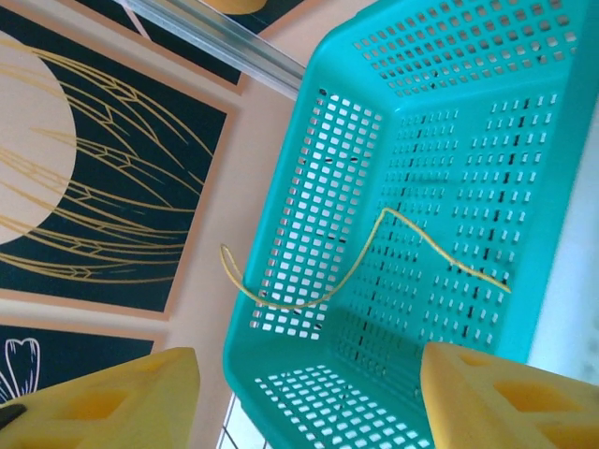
**The gripper needs to line up with the teal basket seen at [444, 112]; what side-to-side move does that take, in cm?**
13.3 right

**Where does the teal basket lie vertically with respect to the gripper's line of approach, according to the wrist camera, in cm?**
1.5 up

**Looking down the gripper's axis, how far ahead of the tips is the teal basket, in cm?**
29.2

